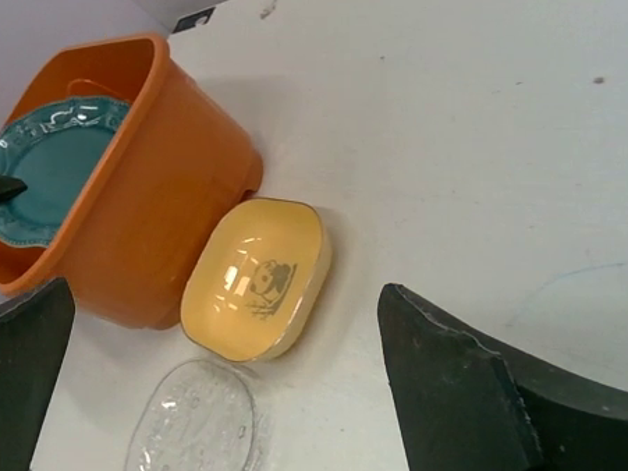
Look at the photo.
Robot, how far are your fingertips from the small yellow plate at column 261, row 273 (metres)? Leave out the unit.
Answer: 0.356
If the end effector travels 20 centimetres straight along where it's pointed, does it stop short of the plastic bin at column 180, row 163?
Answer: Yes.
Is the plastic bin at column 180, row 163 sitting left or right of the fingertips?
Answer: left
